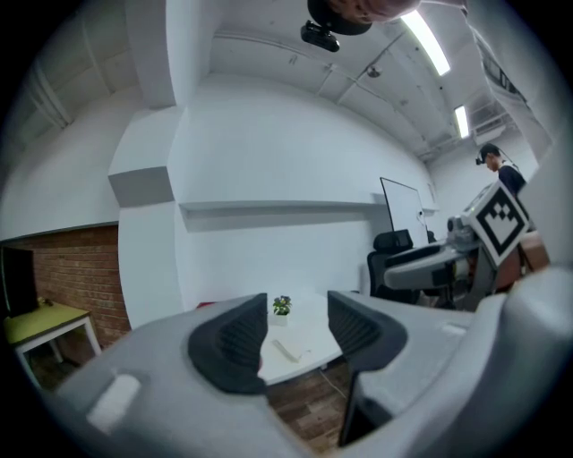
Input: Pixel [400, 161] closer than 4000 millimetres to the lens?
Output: Yes.
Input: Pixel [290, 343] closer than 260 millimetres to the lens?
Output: No.
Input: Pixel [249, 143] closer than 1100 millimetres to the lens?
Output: Yes.
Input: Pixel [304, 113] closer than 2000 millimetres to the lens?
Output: Yes.
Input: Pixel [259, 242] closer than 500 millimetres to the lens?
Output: No.
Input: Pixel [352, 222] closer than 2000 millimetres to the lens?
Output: Yes.
